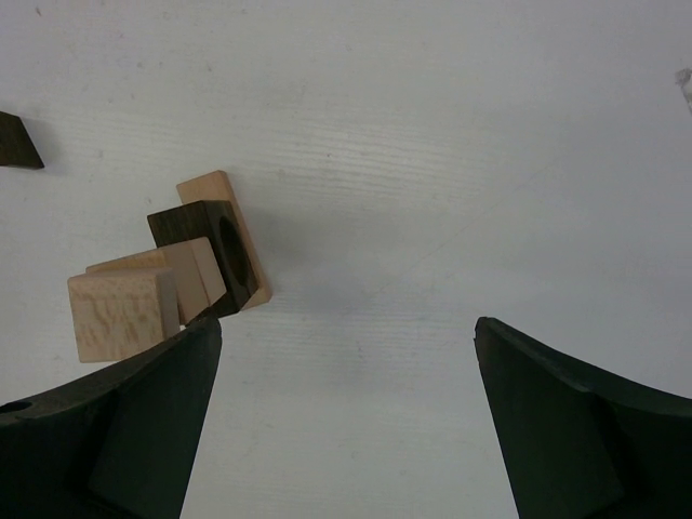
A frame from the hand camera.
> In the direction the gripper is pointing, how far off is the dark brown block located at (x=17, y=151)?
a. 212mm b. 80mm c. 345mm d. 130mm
d.
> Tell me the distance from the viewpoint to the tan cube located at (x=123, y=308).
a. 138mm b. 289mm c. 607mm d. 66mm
a.
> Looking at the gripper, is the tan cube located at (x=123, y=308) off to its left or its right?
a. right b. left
b.
